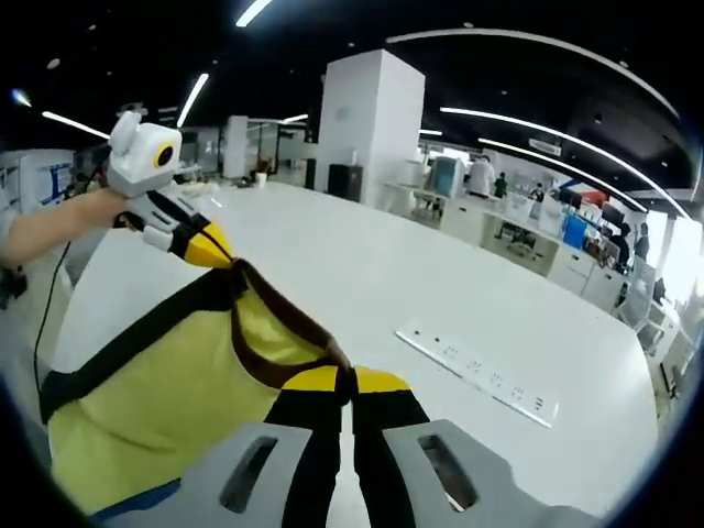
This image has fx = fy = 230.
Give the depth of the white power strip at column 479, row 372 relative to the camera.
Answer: 11 inches
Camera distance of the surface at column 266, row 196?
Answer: 45 inches
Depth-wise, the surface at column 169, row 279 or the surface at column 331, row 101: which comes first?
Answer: The surface at column 169, row 279
